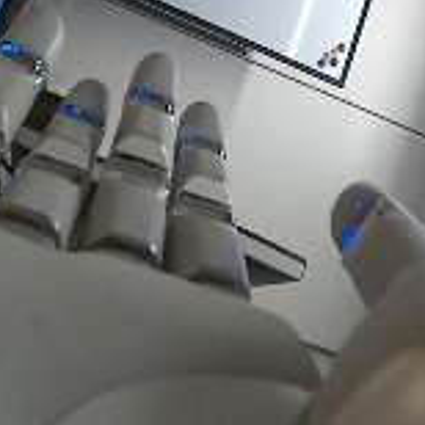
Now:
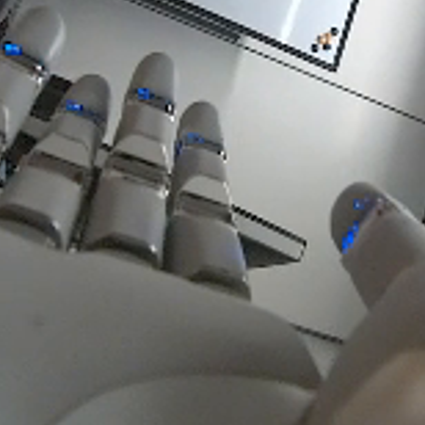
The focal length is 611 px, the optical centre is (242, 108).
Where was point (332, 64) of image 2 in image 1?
[339, 80]
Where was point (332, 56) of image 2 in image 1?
[339, 72]
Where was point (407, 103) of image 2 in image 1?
[414, 120]
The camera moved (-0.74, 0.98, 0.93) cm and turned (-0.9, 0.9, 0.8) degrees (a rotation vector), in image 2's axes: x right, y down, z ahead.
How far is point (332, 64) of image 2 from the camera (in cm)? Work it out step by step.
Same point in image 1: (339, 80)
Lens distortion: small
Without the rotation = (339, 80) rotated by (0.9, -0.9, -0.8) degrees = (329, 69)
Disparity in y = 69 − 64 = 5 px, too small to triangulate
Depth ≈ 213.7 cm
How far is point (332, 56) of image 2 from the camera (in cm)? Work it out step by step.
Same point in image 1: (339, 72)
Lens distortion: small
Without the rotation = (339, 72) rotated by (0.9, -0.9, -0.8) degrees = (329, 61)
Disparity in y = 61 − 56 = 5 px, too small to triangulate
Depth ≈ 213.0 cm
